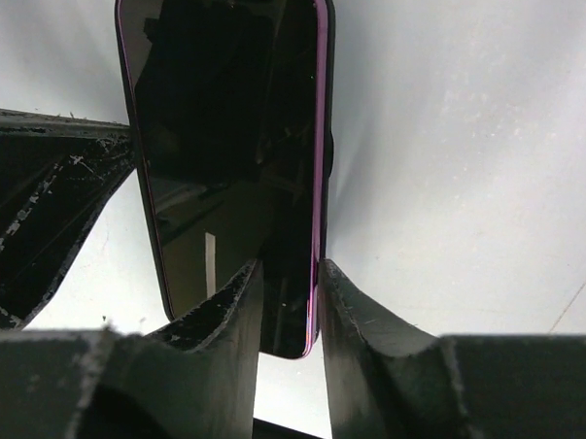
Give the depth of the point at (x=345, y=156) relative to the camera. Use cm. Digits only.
14.3
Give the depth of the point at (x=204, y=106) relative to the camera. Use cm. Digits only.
13.2
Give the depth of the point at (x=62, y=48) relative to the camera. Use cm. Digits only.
15.3
